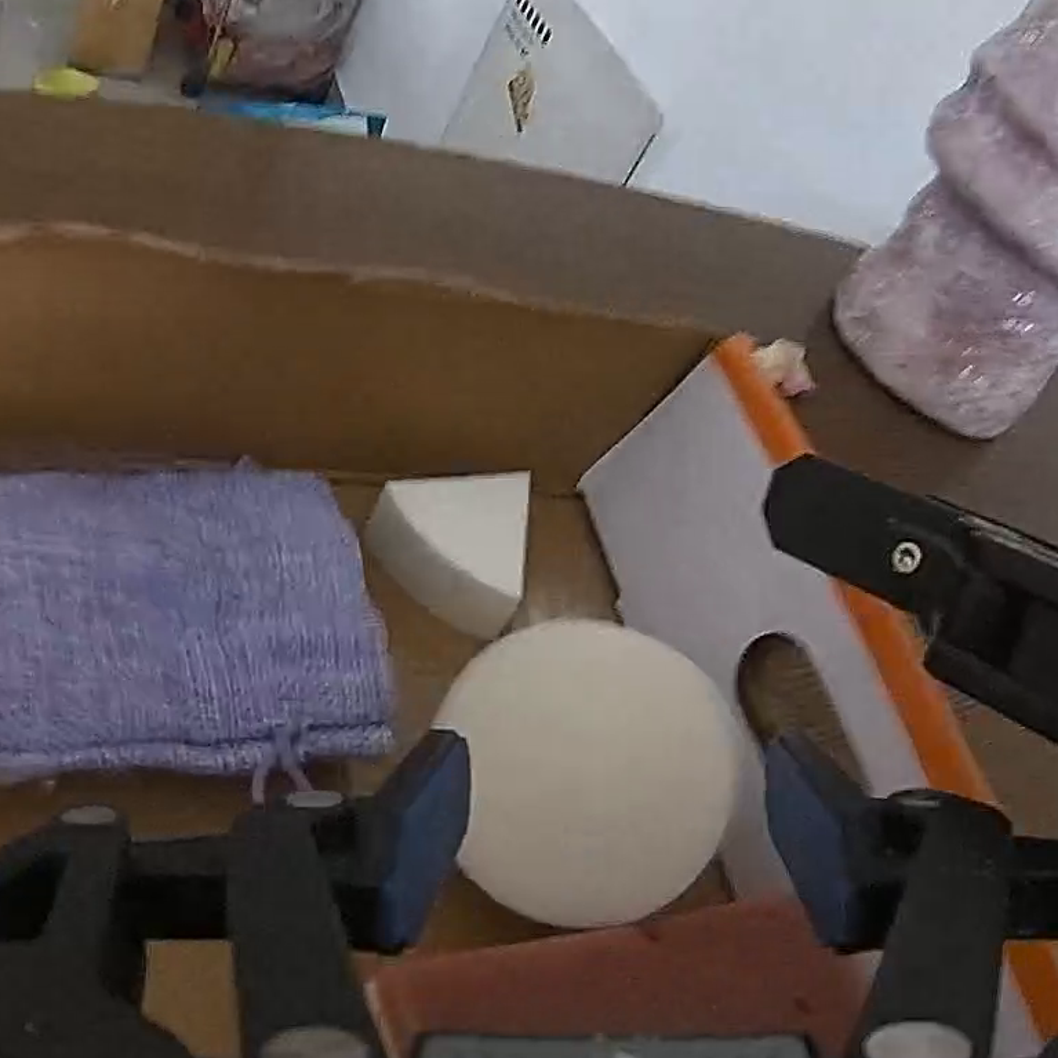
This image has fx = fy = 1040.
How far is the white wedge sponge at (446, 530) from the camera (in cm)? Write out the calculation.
Real size ≈ 3.6 cm
Opposite edges: (446, 477), (446, 622)
Size in the image = 622 - 477 = 145 px
Depth = focal length × real size / size in the image = 1040 × 3.6 / 145 = 25.8 cm
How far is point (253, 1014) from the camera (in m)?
0.06
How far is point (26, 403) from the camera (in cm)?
20.8
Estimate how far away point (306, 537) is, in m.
0.21
